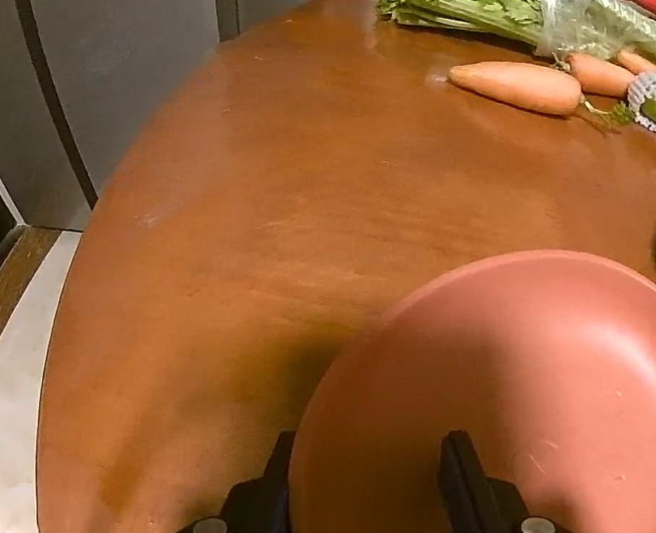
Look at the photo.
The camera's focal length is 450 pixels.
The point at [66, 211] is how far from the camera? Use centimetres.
approximately 119.6 centimetres
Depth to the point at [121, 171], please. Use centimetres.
approximately 22.3 centimetres
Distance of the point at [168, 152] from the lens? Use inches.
approximately 9.1 inches
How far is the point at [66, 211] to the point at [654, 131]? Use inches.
approximately 55.3 inches
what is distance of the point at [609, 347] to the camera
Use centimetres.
approximately 13.4 centimetres
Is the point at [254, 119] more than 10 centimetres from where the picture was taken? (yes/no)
yes
